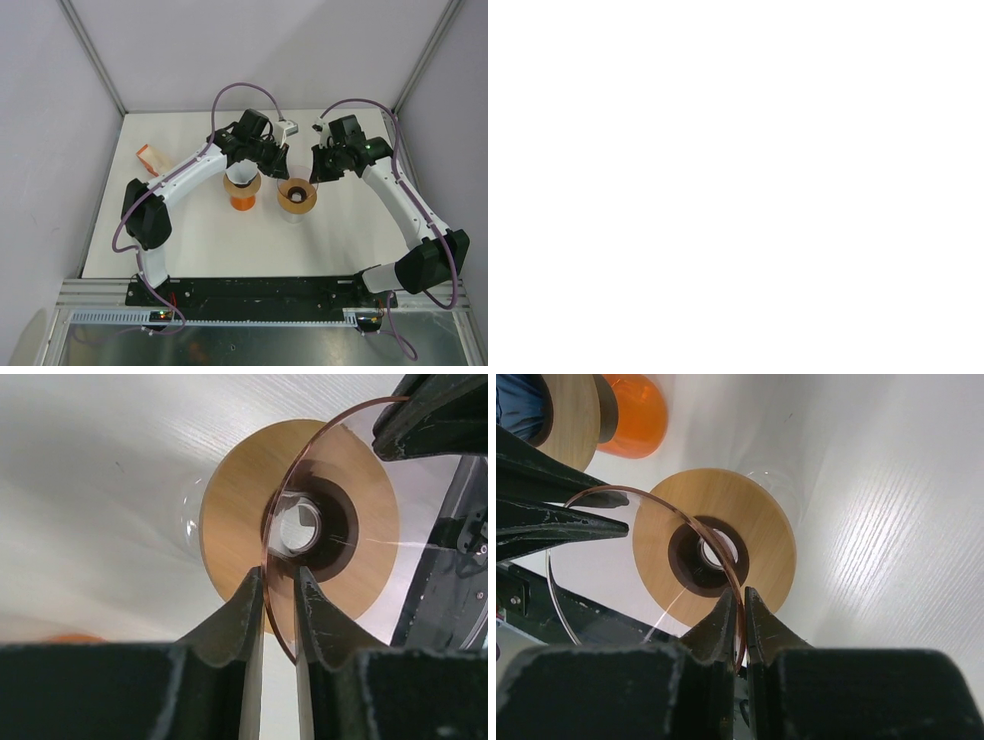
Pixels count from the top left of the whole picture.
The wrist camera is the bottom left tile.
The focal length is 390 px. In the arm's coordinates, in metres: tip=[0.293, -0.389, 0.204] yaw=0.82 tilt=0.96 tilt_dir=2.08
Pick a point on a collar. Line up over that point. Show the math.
Collar: pixel (233, 499)
Where the gripper would land: (240, 564)
Offset right in the picture ~ -0.003 m
Offset up in the picture ~ 0.033 m
Picture right, in the arm's axes = (cos(yaw), sin(yaw)) = (cos(0.82), sin(0.82)) = (0.682, 0.731)
Picture up, in the arm's axes = (-sin(yaw), cos(yaw)) = (-0.731, 0.682)
Move = offset right * picture right + offset up * picture up = -0.003 * (0.682, 0.731) + 0.033 * (-0.731, 0.682) = (-0.026, 0.020) m
Target = tip + move = (0.293, -0.389) + (-0.026, 0.020) = (0.267, -0.369) m
Distance to move = sqrt((-0.026)**2 + 0.020**2) = 0.033 m
Lined up to begin with (within 0.02 m)? 0.033 >= 0.02, so no
